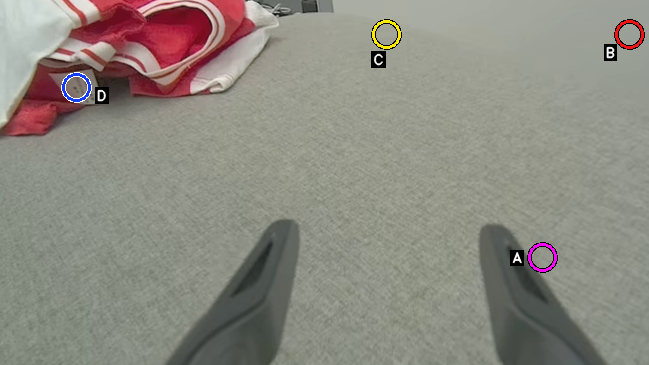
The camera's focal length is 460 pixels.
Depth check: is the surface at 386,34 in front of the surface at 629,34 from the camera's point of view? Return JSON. {"value": true}
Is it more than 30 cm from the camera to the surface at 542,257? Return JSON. {"value": false}
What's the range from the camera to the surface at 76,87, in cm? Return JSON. {"value_cm": 35.5}
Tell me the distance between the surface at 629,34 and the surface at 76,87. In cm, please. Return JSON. {"value_cm": 58.8}
